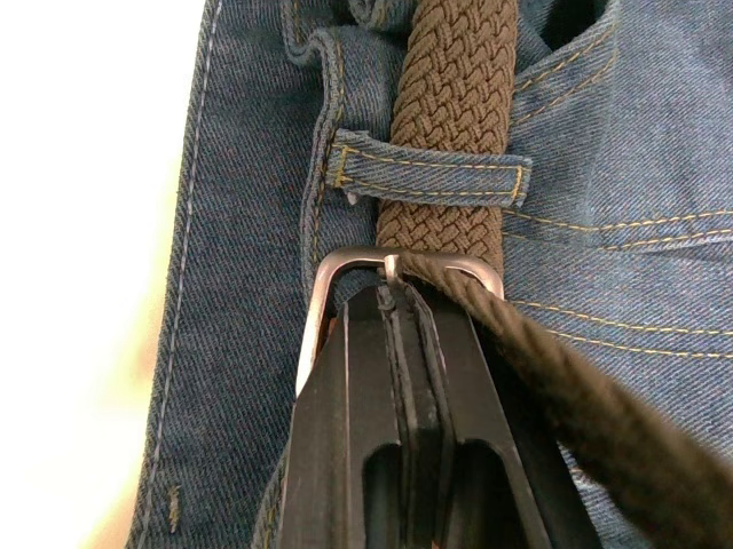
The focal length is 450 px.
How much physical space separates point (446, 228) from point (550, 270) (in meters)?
0.036

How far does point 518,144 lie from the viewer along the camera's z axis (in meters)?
0.116

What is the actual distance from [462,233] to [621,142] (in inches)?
2.79

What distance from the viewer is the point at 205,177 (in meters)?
0.118

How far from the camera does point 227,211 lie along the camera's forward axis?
11.6 centimetres

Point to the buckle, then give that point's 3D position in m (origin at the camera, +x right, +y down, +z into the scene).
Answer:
[396, 264], at (0.006, -0.001, 0.093)

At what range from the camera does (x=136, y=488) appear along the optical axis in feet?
0.349

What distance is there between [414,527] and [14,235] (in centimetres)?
12.4

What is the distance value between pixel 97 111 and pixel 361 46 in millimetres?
79

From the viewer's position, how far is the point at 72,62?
131 mm

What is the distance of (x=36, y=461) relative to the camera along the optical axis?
10.8 cm

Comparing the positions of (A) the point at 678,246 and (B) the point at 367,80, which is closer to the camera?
(B) the point at 367,80

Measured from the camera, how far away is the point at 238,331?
108 millimetres

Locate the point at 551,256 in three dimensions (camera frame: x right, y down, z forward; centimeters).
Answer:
(4.9, -0.4, 12.1)

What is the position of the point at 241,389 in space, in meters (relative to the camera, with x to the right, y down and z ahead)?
(-0.030, 0.028, 0.106)

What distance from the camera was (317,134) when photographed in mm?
107
